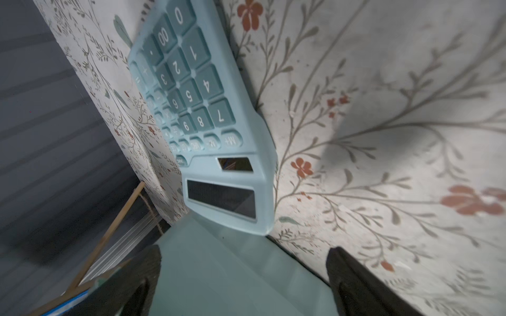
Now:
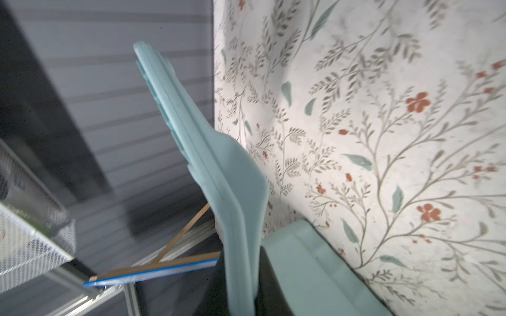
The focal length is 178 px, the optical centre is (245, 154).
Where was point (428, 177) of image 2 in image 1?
[290, 125]
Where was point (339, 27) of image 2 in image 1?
out of view
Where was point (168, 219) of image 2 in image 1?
[90, 229]
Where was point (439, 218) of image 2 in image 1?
[311, 172]
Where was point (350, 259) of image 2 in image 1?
hidden
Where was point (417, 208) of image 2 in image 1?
[291, 164]
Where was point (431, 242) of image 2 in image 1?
[311, 198]
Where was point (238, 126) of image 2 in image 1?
[113, 99]
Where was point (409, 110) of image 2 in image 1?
[245, 29]
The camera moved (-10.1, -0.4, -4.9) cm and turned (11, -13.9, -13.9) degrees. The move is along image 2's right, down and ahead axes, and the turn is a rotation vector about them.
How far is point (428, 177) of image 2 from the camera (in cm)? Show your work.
Match in image 1: (290, 125)
Lens distortion: small
With the camera's turn undone = (290, 125) rotated by (-11, 13.9, 13.9) degrees = (341, 176)
Parallax in x = 341 − 428 = -87 px
Pixels from centre = 341 − 245 = 96 px
Depth = (focal length × move right − pixels from centre × move ahead) ÷ parallax = (178 × (-10.1) − 96 × (-4.9)) ÷ (-87) = (-1797.8 − (-470.4)) ÷ (-87) = -1327.4 ÷ (-87) = 15.3 cm
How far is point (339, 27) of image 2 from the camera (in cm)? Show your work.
Match in image 1: out of view, so can't triangulate
Estimated depth ≈ 17.2 cm
